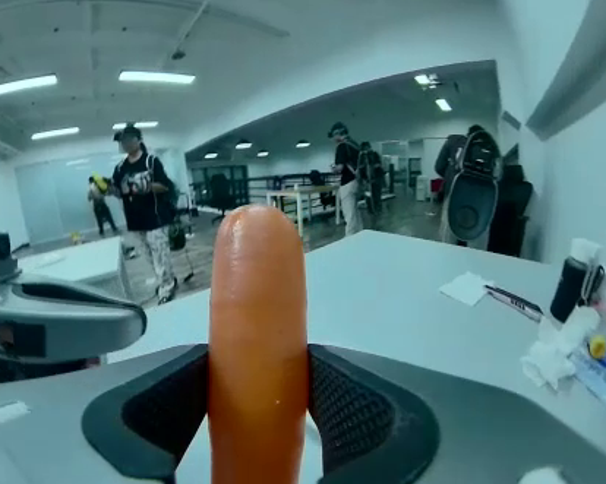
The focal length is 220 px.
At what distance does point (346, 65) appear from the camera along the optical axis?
7.748ft

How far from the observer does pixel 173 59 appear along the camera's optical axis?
1.969 meters

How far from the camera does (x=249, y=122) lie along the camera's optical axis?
373.3 centimetres

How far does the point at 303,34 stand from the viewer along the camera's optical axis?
2536 mm

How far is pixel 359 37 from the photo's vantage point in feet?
6.981

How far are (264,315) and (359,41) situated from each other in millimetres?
3305

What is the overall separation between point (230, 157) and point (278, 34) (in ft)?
8.914

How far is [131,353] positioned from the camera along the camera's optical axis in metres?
0.272

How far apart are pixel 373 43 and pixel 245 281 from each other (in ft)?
10.464

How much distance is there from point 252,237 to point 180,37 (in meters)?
4.211

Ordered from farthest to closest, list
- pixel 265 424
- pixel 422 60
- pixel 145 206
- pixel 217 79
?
pixel 217 79 → pixel 422 60 → pixel 145 206 → pixel 265 424

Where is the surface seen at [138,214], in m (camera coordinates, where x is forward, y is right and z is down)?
(1.328, -1.195, -0.200)

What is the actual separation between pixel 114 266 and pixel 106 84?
16.857 feet

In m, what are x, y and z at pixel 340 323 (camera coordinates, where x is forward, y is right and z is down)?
(0.384, 0.068, 0.144)

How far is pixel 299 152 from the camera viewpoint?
4.980m

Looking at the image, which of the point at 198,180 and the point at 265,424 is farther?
the point at 198,180

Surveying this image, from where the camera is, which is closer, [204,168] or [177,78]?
[177,78]

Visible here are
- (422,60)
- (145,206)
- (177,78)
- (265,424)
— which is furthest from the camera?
(177,78)

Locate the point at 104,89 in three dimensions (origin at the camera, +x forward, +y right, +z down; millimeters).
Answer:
(2905, -4063, -3289)

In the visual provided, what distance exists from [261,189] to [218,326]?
15.562ft

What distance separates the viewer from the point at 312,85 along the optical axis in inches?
107.99

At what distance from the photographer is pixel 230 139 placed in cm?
446.8

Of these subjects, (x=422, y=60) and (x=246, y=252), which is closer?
(x=246, y=252)
